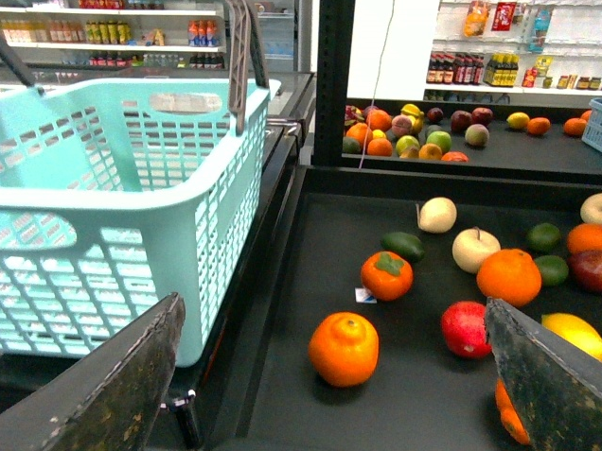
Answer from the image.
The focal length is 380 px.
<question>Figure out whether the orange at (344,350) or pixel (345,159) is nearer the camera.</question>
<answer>Of pixel (345,159) and the orange at (344,350), the shallower in depth is the orange at (344,350).</answer>
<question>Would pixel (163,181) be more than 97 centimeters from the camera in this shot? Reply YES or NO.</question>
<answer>NO</answer>
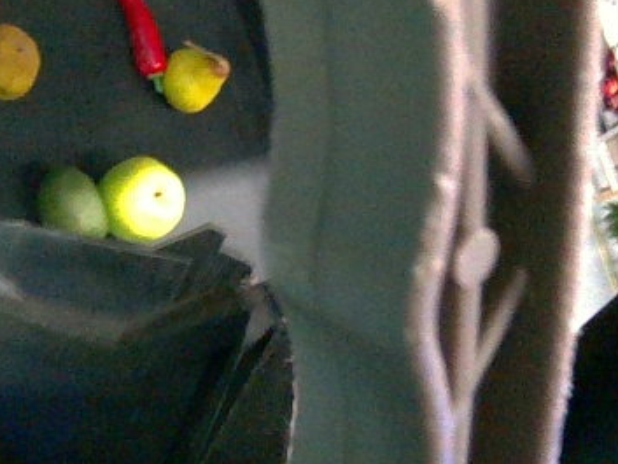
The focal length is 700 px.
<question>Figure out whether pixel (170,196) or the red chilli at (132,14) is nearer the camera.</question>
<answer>Of the red chilli at (132,14) and pixel (170,196), the shallower in depth is pixel (170,196).</answer>
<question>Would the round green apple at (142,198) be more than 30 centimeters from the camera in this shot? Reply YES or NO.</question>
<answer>YES</answer>
